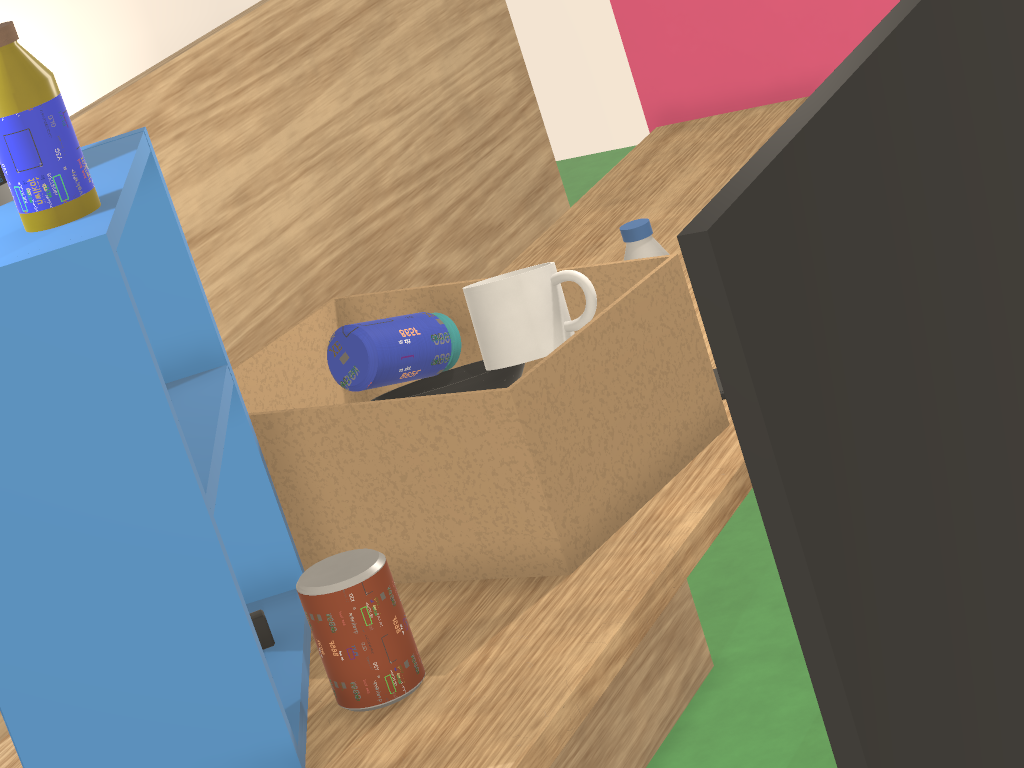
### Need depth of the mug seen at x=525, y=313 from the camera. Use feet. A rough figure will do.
Roughly 8 feet.

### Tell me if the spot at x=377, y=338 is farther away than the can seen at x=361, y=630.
yes

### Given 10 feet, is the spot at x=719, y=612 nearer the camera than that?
no

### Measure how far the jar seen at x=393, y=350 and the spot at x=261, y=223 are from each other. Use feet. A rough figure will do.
Close to 2 feet.

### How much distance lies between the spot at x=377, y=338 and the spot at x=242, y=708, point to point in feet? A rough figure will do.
Estimated: 2 feet.

